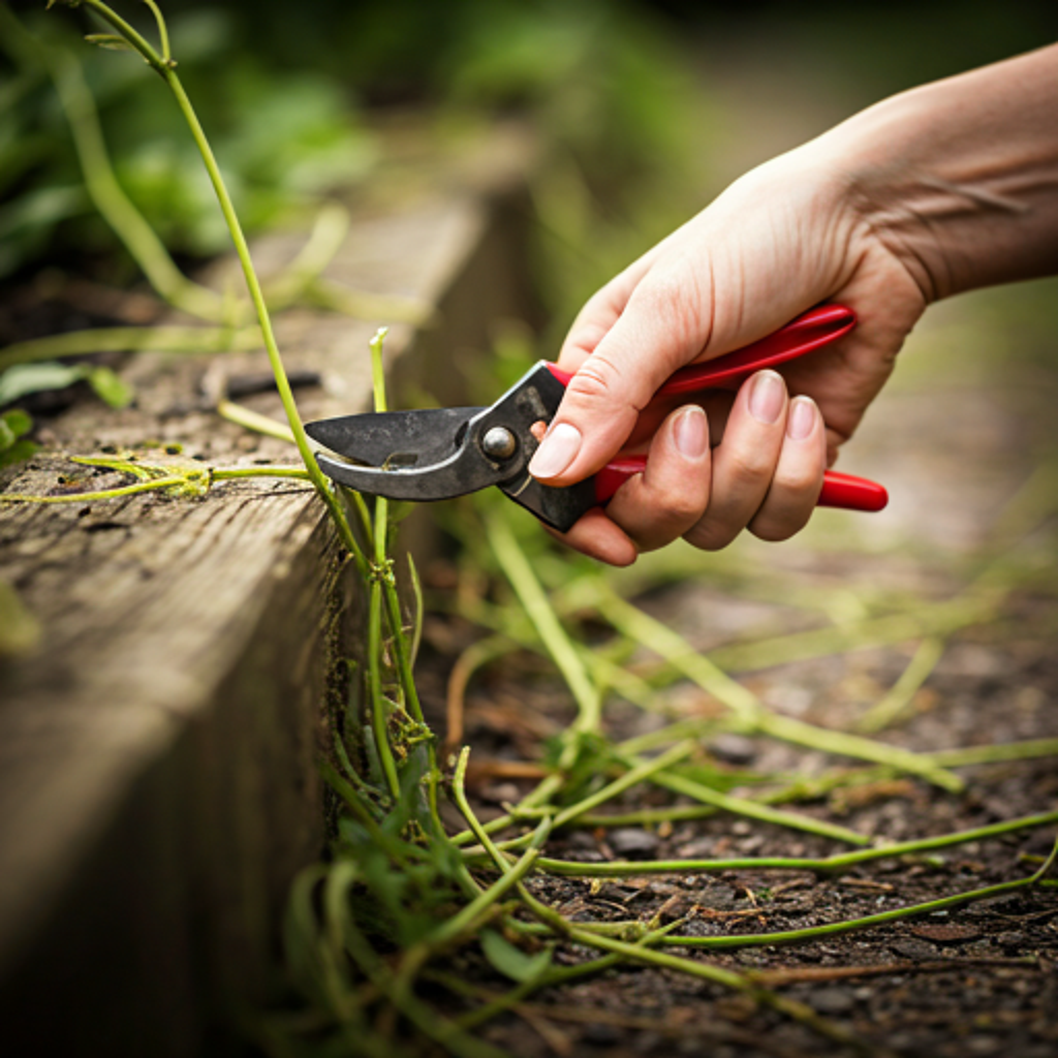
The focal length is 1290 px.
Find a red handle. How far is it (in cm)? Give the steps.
Position in the image: (742, 368)
Opposite edges: (565, 385), (854, 323)
Apparent span = √((854 − 565)² + (385 − 323)²) = 296 px
Real span ≈ 10.7 cm
Distance = focal length × real span / apparent span = 1290 × 10.7 / 296 = 46.6 cm
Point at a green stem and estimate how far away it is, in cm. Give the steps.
Position in the image: (635, 949)
Opposite edges: (457, 804), (854, 1040)
Apparent span = √((854 − 457)² + (1040 − 804)²) = 462 px
Real span ≈ 13.3 cm
Distance = focal length × real span / apparent span = 1290 × 13.3 / 462 = 37.1 cm
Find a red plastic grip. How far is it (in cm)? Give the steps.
Position in the image: (829, 494)
Opposite edges: (596, 476), (887, 494)
Apparent span = √((887 − 596)² + (494 − 476)²) = 292 px
Real span ≈ 10.4 cm
Distance = focal length × real span / apparent span = 1290 × 10.4 / 292 = 45.9 cm
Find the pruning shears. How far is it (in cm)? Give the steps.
Position in the image: (517, 430)
Opposite edges: (323, 468), (852, 327)
Apparent span = √((852 − 323)² + (468 − 327)²) = 547 px
Real span ≈ 18.4 cm
Distance = focal length × real span / apparent span = 1290 × 18.4 / 547 = 43.4 cm
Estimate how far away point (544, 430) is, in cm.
43.9
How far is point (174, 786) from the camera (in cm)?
31.2
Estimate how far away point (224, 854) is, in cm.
33.1
